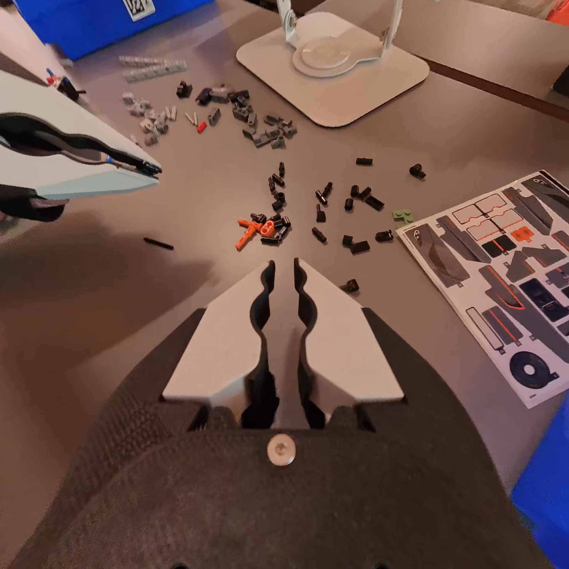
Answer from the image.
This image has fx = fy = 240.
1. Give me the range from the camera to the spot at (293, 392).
Around 169 mm.
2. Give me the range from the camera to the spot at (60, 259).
Around 229 mm.
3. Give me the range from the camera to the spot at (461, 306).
Around 180 mm.
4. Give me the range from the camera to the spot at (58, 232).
Around 243 mm.
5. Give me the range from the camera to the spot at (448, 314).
Around 181 mm.
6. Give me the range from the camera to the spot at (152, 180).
Around 163 mm.
